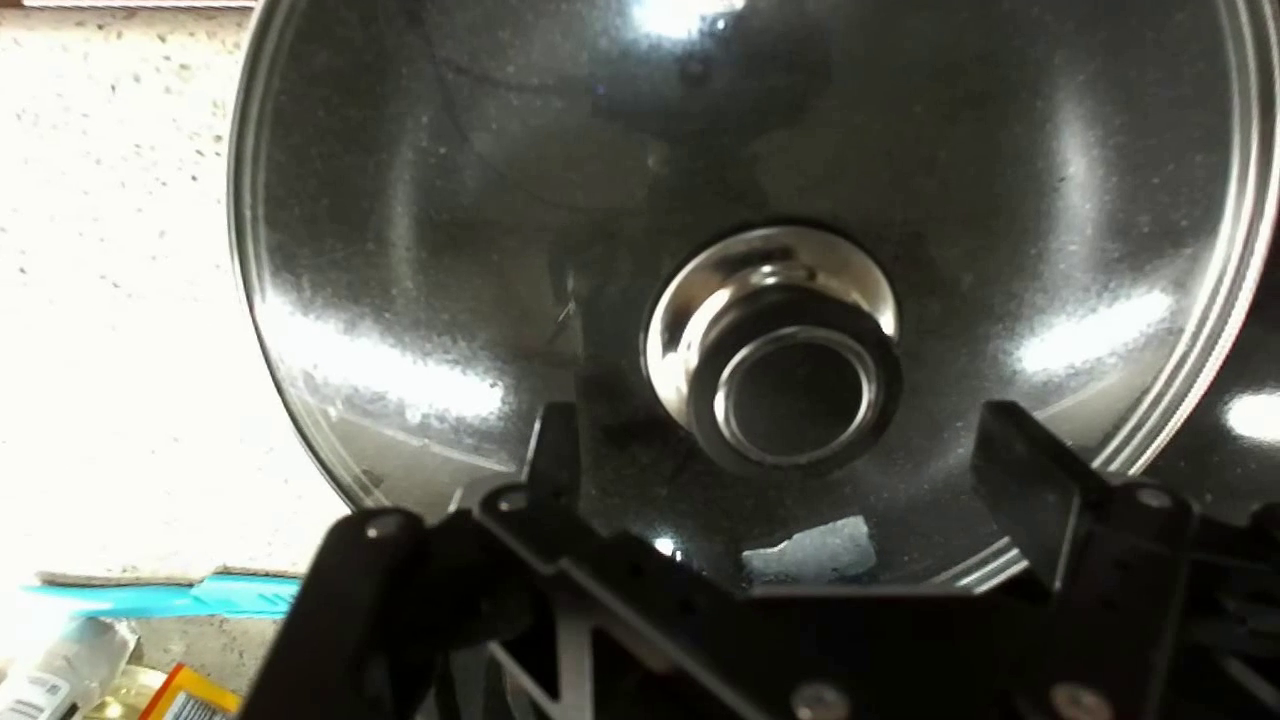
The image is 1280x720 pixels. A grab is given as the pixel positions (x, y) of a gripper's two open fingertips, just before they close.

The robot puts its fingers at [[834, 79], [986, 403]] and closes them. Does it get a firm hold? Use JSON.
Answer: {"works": false, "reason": "slips"}

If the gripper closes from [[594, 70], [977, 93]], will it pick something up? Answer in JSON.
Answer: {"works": false, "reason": "misses"}

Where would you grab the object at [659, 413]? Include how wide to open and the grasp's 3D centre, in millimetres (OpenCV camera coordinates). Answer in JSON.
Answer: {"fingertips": [[746, 140], [751, 481]], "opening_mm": 87, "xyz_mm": [25, -8, 176]}

